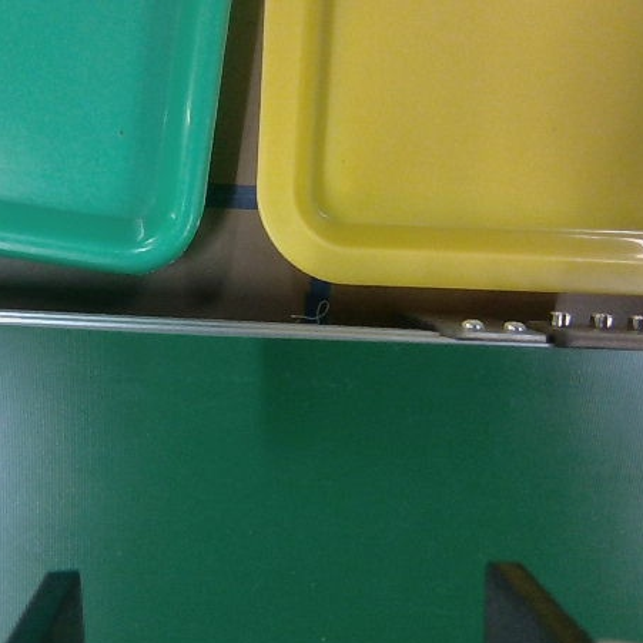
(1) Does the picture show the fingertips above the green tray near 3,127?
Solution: no
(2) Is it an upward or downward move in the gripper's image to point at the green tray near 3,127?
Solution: up
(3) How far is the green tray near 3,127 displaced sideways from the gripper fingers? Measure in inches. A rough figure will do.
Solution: left by 4 inches
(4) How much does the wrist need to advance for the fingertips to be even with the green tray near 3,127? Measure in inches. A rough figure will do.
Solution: 5 inches
